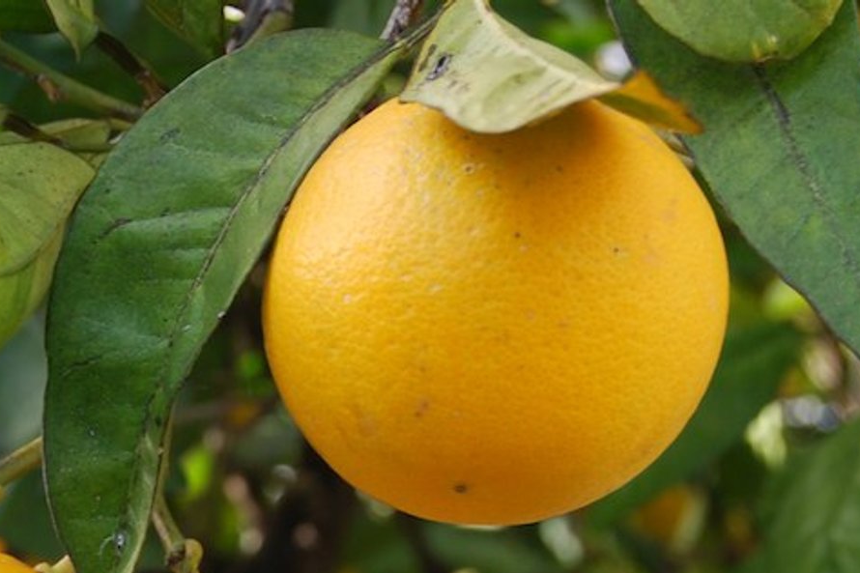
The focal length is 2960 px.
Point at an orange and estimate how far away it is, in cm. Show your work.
Location: (495, 310)
Opposite edges: (269, 340), (726, 277)
Size in pixels = √((726 − 269)² + (340 − 277)²) = 461 px
Physical size ≈ 7.4 cm
Depth = focal length × physical size / size in pixels = 2960 × 7.4 / 461 = 47.5 cm
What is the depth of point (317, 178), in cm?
49.1
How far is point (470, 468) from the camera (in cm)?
47.9
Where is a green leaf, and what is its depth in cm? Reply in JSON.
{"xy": [172, 275], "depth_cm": 48.3}
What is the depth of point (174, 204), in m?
0.486
